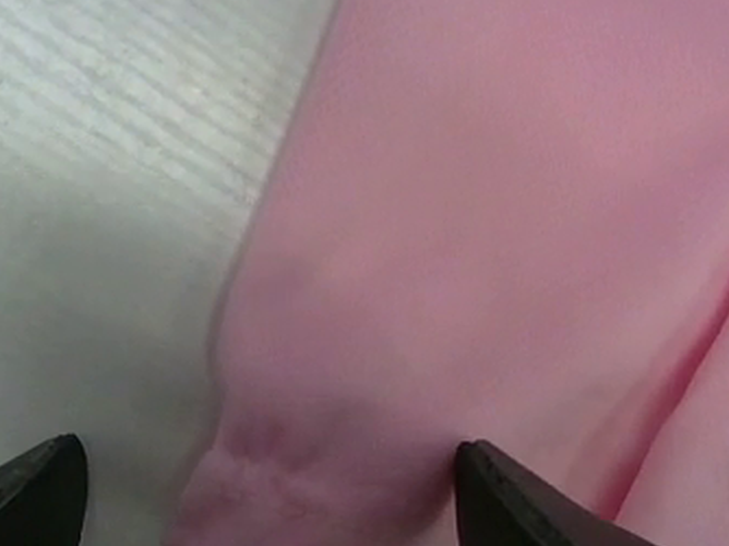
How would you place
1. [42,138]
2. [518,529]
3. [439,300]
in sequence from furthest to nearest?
[439,300]
[42,138]
[518,529]

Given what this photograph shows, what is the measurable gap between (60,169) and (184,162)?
0.069ft

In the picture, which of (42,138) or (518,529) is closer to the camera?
(518,529)

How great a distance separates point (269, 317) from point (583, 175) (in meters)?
0.066

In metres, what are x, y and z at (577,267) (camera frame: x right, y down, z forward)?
(0.041, -0.001, 0.171)

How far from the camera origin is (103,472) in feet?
0.485

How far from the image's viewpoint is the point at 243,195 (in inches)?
5.98

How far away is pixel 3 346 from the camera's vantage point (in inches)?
5.59

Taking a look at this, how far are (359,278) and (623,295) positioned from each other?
54mm

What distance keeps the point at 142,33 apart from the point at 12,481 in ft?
0.252

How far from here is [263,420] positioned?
155 mm

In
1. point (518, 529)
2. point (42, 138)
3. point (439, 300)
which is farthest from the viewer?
point (439, 300)

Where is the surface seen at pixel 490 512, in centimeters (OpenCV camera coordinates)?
(1.7, 3.3, 11.8)

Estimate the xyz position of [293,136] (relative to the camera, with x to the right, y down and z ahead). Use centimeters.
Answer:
(-1.3, -2.4, 15.4)

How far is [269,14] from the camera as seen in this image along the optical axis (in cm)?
15.1

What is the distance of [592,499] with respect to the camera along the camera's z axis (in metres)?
0.175

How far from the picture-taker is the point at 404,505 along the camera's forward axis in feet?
0.532

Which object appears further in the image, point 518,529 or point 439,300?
point 439,300

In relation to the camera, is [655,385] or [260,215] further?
[655,385]

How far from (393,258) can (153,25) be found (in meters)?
0.058

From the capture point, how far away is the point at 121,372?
148 millimetres

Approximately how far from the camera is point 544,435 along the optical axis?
0.561ft

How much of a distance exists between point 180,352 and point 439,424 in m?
0.051
